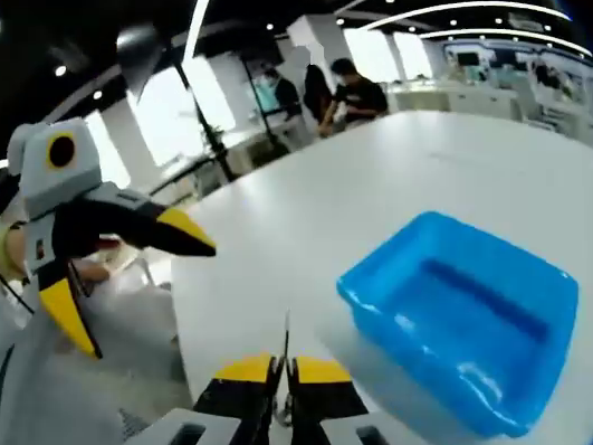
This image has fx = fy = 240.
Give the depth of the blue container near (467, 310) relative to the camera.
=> 5.9 inches
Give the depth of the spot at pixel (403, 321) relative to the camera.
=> 6.7 inches
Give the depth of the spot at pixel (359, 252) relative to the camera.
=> 10.6 inches
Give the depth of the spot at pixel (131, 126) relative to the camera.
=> 121.0 inches
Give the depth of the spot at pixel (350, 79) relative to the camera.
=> 69.3 inches
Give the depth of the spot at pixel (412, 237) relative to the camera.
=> 7.7 inches
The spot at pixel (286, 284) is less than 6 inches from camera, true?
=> no
